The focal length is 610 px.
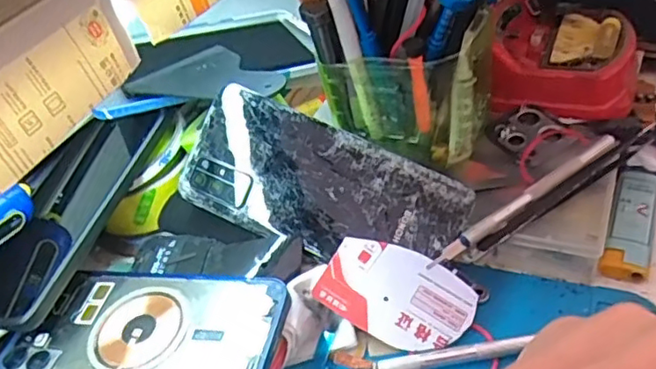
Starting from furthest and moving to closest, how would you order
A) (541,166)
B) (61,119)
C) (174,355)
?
(541,166) → (174,355) → (61,119)

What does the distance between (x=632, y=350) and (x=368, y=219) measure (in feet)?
0.571

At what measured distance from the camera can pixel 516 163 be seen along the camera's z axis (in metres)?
0.360

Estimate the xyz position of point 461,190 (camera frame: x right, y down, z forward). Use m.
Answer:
(0.071, 0.003, 0.327)

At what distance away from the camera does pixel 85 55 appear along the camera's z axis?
0.813 feet

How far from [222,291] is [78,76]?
0.126 metres

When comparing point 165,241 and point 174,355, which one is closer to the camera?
point 174,355

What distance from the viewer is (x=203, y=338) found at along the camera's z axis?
29.1cm

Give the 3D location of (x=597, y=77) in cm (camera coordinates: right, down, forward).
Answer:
(16.1, -6.4, 36.6)

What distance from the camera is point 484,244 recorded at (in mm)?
310

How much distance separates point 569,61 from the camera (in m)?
0.383

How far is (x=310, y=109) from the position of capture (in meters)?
0.455

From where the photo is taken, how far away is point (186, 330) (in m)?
0.297

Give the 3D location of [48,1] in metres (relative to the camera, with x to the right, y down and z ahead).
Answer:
(-0.106, -0.070, 0.234)

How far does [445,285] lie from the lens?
0.310 m

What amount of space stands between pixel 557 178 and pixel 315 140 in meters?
0.132

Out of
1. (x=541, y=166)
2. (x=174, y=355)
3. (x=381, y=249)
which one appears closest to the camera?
(x=174, y=355)

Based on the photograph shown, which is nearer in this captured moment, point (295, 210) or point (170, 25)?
point (170, 25)

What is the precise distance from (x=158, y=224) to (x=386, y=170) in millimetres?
156

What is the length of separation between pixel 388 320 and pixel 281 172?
97mm

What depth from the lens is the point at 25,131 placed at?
225 mm

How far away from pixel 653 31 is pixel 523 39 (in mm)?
103

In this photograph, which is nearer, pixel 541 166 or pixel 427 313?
pixel 427 313
